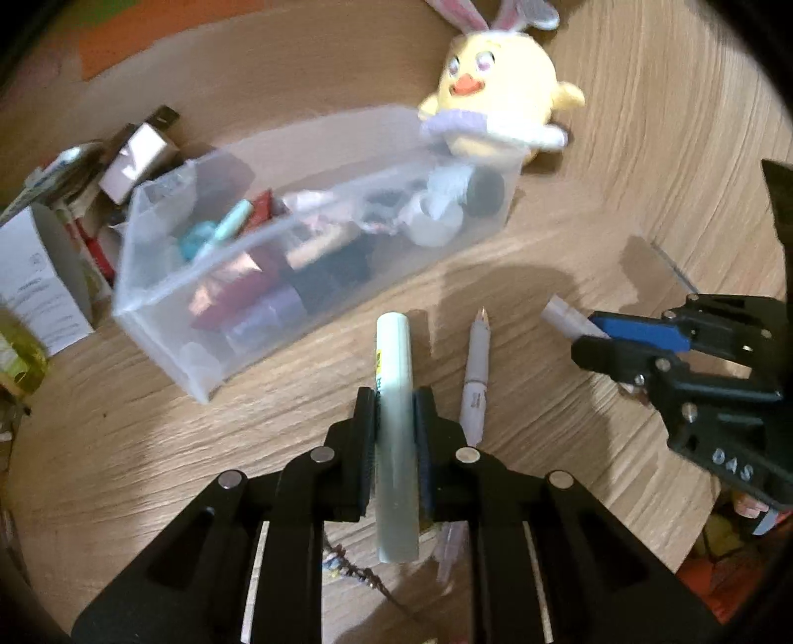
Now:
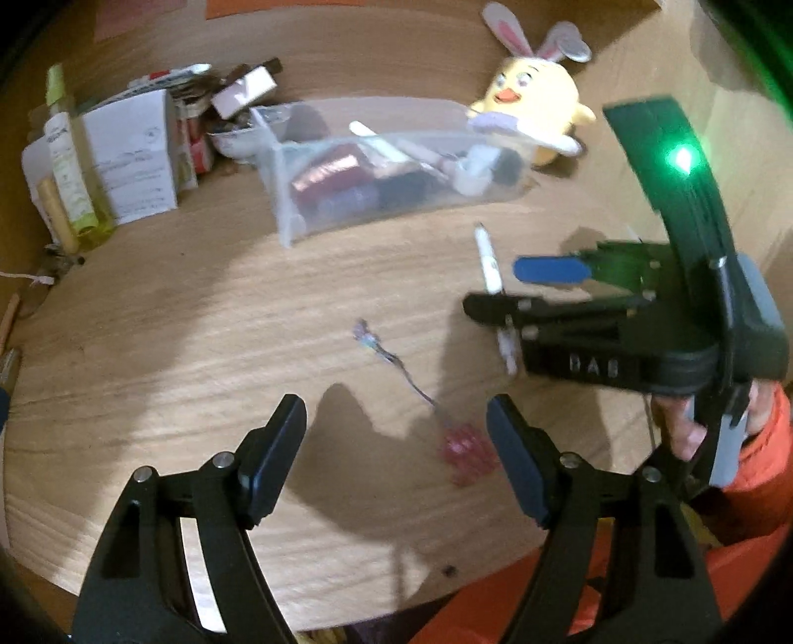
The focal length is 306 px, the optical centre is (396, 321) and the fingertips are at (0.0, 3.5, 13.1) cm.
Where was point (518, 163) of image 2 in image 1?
[499, 183]
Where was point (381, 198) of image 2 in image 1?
[307, 300]
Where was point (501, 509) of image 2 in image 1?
out of view
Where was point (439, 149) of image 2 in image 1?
[384, 191]
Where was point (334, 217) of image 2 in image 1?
[252, 347]
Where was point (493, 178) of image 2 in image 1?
[467, 213]
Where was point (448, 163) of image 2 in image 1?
[399, 212]
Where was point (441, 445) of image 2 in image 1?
out of view
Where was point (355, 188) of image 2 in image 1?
[265, 298]
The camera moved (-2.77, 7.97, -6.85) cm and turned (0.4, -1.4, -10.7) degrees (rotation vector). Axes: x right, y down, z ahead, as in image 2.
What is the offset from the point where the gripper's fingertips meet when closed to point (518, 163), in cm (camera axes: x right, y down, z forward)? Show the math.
Same point in image 1: (499, 183)
Lens distortion: too large to triangulate
Depth by eye ≈ 26.0 cm
Right of the camera ≈ 12.3 cm
Down from the camera ≈ -15.9 cm
From the fingertips = (right, down, depth) - fingertips = (12.3, -15.9, 26.0) - (0.0, 3.5, 13.1) = (12.3, -19.4, 12.9) cm
If I closed now, would that point be between the fingertips? no
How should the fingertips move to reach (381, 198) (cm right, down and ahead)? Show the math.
Same point in image 1: (307, 300)
Lens distortion: too large to triangulate
Depth by eye ≈ 22.5 cm
Right of the camera ≈ -1.1 cm
Down from the camera ≈ -9.7 cm
From the fingertips = (right, down, depth) - fingertips = (-1.1, -9.7, 22.5) - (0.0, 3.5, 13.1) = (-1.1, -13.2, 9.4) cm
If I closed now, would that point be between the fingertips? no
